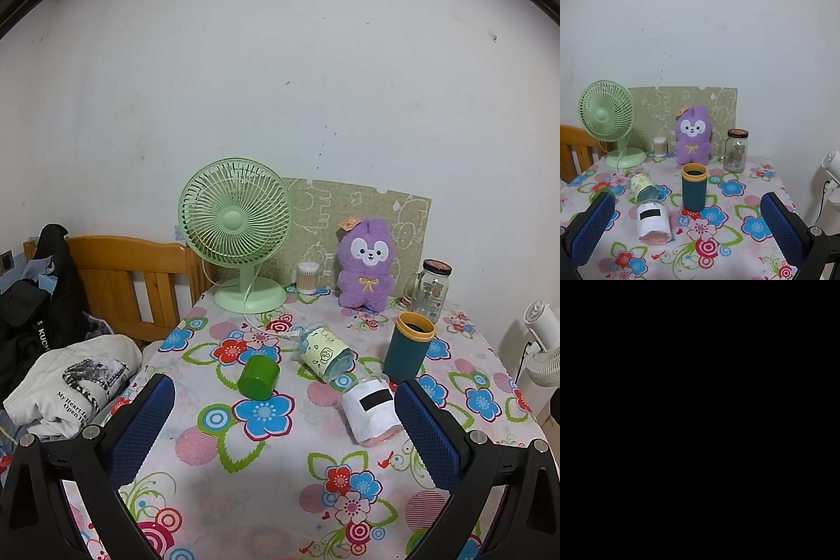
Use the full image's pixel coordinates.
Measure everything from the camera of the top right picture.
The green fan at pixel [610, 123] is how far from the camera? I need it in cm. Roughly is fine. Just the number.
51
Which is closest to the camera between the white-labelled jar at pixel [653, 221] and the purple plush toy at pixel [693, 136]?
white-labelled jar
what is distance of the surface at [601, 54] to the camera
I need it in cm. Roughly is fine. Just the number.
63
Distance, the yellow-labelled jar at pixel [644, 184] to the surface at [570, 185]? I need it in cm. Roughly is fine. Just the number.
31
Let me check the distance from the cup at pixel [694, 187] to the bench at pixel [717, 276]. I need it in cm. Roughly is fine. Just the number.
20
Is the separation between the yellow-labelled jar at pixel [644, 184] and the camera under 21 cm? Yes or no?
no
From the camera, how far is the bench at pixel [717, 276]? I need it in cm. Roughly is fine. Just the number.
23
